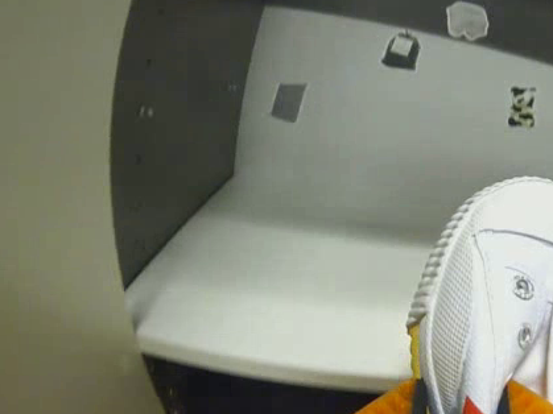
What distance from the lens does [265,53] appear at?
41.6cm

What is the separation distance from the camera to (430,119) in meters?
0.430

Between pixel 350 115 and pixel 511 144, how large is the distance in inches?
7.71

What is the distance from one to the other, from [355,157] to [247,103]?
0.456ft

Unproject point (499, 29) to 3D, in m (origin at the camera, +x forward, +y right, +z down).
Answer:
(0.365, 0.218, -0.219)

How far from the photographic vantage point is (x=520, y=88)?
39.3 cm

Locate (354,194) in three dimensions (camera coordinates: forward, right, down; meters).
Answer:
(0.487, 0.091, -0.016)

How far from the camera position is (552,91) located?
1.268 ft

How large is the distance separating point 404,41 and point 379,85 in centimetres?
5.9

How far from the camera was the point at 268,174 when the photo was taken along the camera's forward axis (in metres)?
0.481

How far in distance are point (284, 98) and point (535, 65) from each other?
28.0cm

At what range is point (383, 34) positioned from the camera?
39.1cm

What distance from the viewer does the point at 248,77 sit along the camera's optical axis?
1.409ft

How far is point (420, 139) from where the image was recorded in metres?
0.444

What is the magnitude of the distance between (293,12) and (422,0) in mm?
133

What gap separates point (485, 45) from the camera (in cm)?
37.6

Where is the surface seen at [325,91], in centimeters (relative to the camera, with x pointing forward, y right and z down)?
(43.0, 4.5, -13.6)
